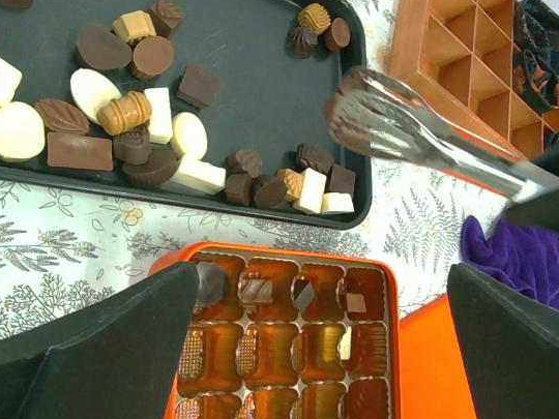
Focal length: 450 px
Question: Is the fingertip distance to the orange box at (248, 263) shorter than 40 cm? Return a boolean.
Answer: True

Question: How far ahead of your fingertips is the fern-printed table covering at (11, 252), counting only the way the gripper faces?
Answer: About 65 mm

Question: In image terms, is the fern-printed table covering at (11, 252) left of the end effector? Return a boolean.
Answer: True

